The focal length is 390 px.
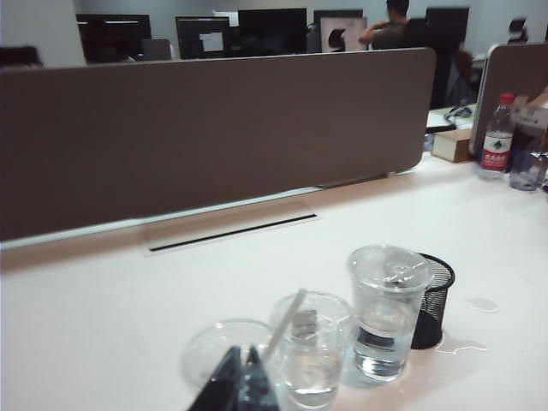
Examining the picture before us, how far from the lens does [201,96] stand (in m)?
0.821

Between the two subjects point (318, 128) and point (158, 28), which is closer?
point (318, 128)

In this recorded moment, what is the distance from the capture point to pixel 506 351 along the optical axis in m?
0.520

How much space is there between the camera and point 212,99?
2.735 ft

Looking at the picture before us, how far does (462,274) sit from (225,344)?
48.9cm

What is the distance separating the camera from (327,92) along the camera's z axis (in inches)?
36.84

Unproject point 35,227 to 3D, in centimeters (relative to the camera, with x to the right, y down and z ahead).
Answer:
(-50.2, 4.3, 79.9)

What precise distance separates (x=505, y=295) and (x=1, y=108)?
91.5 cm

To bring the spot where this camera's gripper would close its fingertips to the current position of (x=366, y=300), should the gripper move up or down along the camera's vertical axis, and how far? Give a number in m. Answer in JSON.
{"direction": "down", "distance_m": 0.067}

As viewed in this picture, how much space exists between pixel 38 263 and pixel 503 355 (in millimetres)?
793

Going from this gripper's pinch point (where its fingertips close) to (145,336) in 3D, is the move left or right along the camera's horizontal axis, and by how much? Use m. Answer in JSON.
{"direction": "left", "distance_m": 0.184}

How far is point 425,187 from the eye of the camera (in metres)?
1.061

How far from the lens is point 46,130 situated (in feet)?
2.399

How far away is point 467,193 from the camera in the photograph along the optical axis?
40.28 inches

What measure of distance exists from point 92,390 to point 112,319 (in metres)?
0.133

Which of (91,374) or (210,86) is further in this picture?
(210,86)

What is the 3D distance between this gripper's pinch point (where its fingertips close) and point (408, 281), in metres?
0.362

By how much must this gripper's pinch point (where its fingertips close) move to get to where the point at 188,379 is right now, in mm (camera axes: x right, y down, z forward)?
(-70, 111, 240)

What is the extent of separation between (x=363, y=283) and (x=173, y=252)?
0.462 meters

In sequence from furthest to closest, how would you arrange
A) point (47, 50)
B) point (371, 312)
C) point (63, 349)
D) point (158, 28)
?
1. point (158, 28)
2. point (47, 50)
3. point (63, 349)
4. point (371, 312)

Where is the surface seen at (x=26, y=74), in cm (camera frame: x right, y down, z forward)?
(-44.7, -23.1, 68.3)

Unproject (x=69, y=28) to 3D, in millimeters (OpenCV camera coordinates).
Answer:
(-1173, -986, 2163)

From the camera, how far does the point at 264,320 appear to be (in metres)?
0.582

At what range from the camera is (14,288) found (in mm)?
667

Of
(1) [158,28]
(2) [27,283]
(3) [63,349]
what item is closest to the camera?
(3) [63,349]

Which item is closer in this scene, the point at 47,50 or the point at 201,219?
the point at 201,219

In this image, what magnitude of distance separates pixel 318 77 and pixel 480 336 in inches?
25.03
